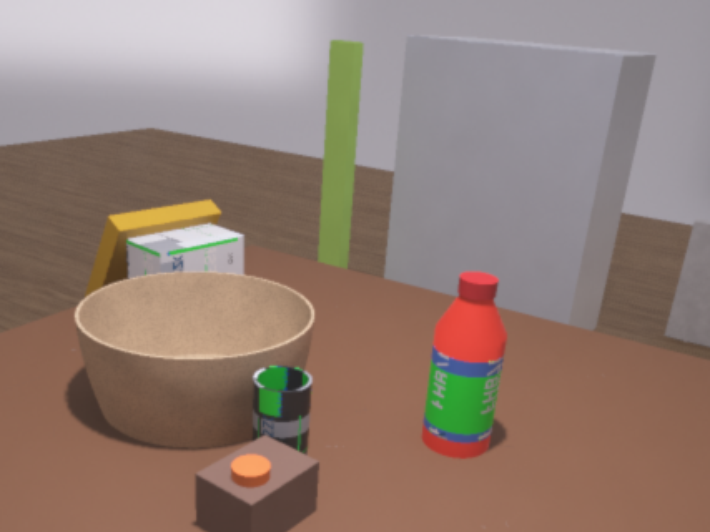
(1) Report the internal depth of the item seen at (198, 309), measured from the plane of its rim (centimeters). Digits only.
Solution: 8.1
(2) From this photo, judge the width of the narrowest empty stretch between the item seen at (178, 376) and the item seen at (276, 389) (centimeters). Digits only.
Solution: 0.6
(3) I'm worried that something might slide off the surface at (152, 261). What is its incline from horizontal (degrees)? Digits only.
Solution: 89
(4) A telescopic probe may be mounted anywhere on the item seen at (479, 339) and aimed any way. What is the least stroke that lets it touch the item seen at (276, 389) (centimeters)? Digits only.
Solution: 10.3
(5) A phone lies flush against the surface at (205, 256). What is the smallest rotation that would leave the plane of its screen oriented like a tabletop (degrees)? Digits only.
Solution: 90
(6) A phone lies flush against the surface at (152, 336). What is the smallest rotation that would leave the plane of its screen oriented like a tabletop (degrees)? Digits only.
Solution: 77
